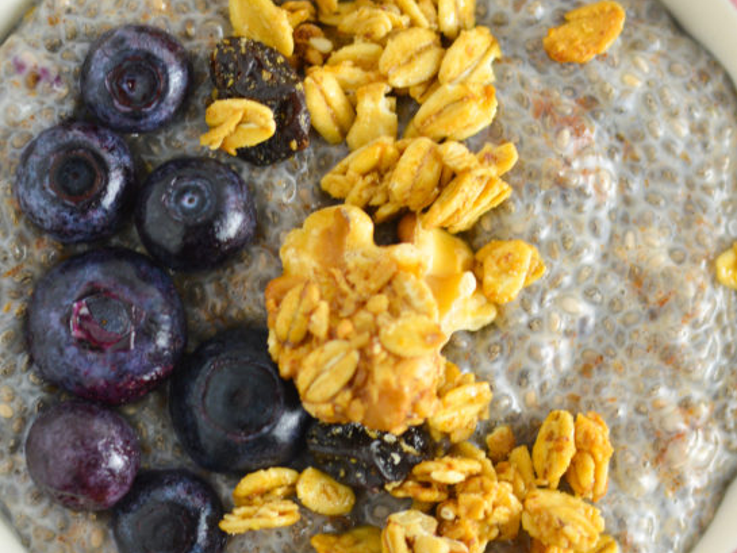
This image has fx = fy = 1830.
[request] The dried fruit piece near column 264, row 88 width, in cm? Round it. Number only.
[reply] 1
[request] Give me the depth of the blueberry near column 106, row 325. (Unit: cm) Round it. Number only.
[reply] 20
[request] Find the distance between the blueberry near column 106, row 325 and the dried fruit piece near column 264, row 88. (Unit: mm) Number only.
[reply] 31
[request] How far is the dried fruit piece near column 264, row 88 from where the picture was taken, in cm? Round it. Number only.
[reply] 20
